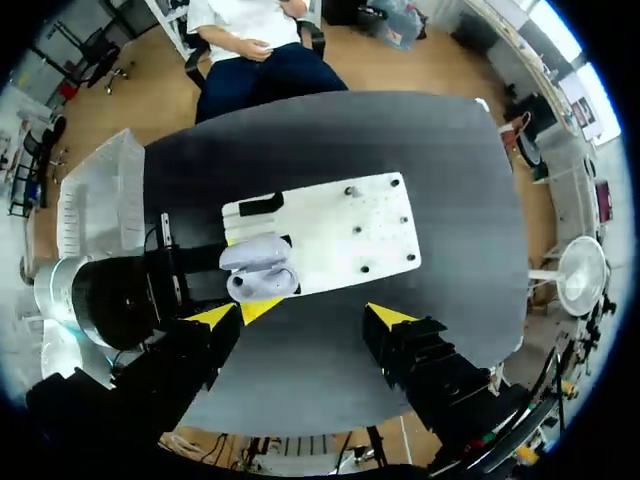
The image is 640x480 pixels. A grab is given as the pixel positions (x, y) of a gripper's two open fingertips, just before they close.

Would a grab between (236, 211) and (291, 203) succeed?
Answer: Yes

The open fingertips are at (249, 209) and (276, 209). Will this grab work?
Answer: No

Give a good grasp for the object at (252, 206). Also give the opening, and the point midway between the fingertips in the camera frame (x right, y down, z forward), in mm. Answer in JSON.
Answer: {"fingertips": [[261, 194], [266, 221]], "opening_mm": 42, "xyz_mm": [-67, -38, 309]}

